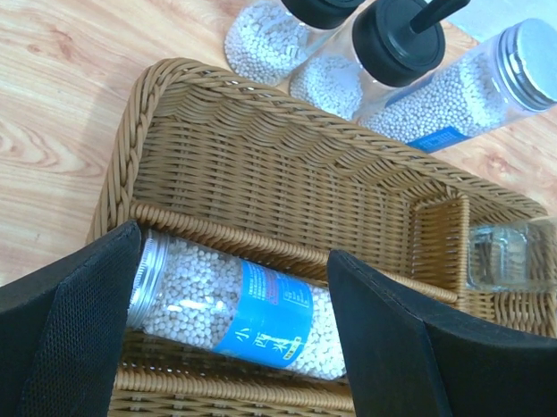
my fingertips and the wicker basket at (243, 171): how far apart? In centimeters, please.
15.9
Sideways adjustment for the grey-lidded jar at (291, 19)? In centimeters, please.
right: 3.4
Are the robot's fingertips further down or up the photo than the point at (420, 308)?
up
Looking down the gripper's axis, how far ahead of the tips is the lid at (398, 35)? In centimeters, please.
16.6
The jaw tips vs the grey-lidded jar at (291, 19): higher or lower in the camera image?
lower
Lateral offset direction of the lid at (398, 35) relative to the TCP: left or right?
right
